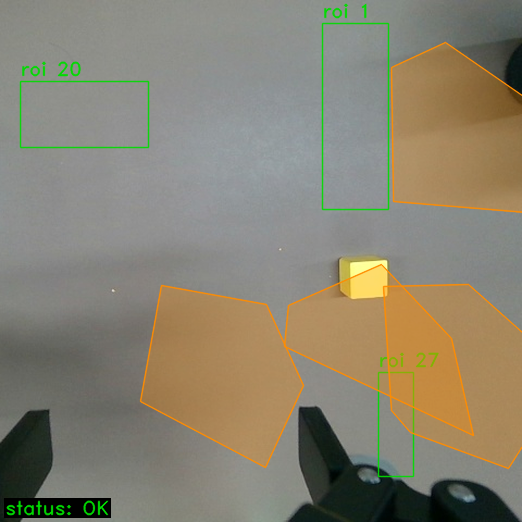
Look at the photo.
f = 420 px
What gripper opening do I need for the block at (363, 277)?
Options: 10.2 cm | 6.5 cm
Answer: 6.5 cm
